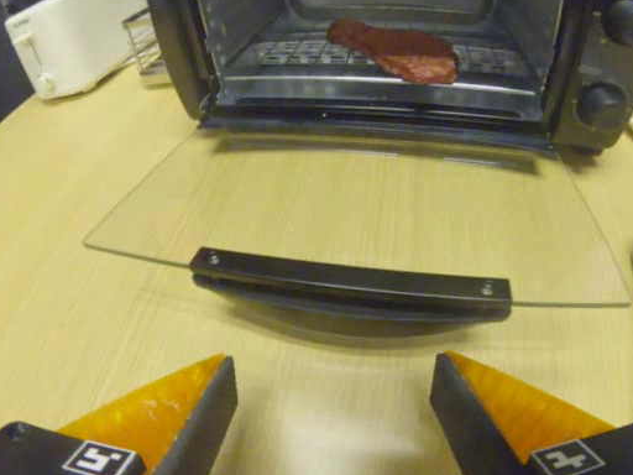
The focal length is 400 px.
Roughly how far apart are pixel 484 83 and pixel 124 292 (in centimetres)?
30.2

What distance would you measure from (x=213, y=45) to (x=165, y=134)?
112 millimetres

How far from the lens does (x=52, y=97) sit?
43.3cm

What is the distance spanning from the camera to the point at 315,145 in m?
0.30

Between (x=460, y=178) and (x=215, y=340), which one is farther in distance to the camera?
(x=460, y=178)

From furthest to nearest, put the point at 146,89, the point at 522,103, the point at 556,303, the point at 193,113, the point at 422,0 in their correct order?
1. the point at 146,89
2. the point at 422,0
3. the point at 193,113
4. the point at 522,103
5. the point at 556,303

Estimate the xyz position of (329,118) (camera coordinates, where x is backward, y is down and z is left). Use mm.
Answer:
(-285, -102, -9)

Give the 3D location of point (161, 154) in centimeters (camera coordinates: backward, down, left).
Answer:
(-31.4, -7.9, 13.3)

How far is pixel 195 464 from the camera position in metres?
0.09

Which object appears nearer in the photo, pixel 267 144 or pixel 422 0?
pixel 267 144

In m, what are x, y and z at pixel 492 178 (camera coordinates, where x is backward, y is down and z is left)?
(-0.258, -0.046, -0.123)

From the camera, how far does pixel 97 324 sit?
7.64 inches

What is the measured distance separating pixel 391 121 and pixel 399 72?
0.147ft

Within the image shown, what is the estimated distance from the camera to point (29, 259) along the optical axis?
231mm

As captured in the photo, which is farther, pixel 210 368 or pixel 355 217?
pixel 355 217

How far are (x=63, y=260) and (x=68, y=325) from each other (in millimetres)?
61

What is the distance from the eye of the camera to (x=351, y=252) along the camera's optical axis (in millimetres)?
219

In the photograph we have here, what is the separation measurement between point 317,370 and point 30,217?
10.58 inches

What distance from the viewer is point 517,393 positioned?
0.348 ft

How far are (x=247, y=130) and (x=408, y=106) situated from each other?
12.8 centimetres

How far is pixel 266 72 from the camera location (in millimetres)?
306

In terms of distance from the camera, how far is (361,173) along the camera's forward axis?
0.27 metres

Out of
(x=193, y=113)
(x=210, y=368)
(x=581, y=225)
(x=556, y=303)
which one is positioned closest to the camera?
(x=210, y=368)
